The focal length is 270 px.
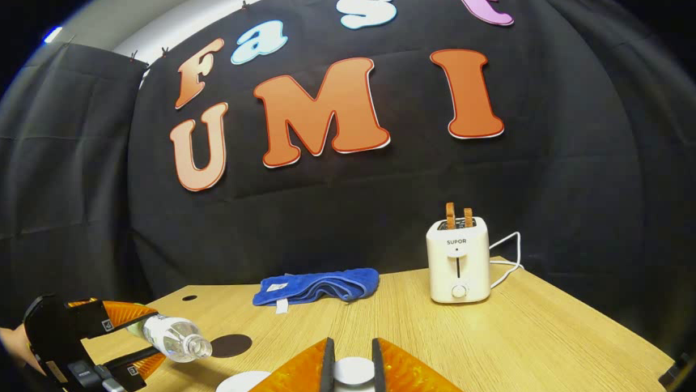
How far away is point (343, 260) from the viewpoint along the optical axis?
0.703 meters

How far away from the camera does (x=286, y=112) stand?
71.6 centimetres

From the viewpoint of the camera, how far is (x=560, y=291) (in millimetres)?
327

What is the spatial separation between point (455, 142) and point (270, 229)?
0.583 metres

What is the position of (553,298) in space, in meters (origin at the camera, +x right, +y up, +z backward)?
(0.373, -0.191, -0.315)

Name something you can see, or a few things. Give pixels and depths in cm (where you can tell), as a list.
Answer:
- wooden table [558, 350]
- white teacup lid [354, 372]: 10.1 cm
- folded blue cloth [315, 286]: 58.8 cm
- cream toaster [457, 269]: 41.2 cm
- bottle [173, 336]

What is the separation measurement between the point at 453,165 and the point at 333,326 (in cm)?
50.0

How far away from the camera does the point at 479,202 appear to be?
59.3cm

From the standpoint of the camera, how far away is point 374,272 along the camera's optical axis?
0.666 metres

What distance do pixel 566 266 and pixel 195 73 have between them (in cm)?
154.0

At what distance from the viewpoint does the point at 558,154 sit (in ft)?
1.636

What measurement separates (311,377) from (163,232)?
1.035 m

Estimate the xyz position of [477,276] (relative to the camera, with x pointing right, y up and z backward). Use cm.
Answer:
(23.3, -15.6, -39.5)

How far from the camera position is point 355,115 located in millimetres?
661

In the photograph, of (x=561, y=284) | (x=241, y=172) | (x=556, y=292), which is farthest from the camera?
(x=241, y=172)

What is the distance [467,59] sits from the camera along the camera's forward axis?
0.555 meters

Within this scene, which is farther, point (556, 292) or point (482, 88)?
point (482, 88)

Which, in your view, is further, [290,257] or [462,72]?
[290,257]
